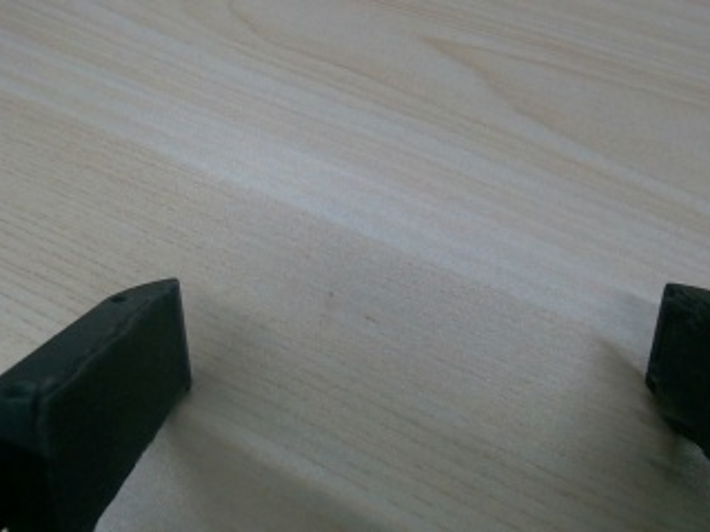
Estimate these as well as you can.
Q: Which is farther away in this picture, the spot at (236, 457) or the spot at (260, 103)?
A: spot at (260, 103)
Q: How far off is the spot at (364, 380) from whoever took this picture? In inches, please. Number only.
A: 4
Q: Tell me if the spot at (296, 506) is farther away than the spot at (78, 200).
A: no
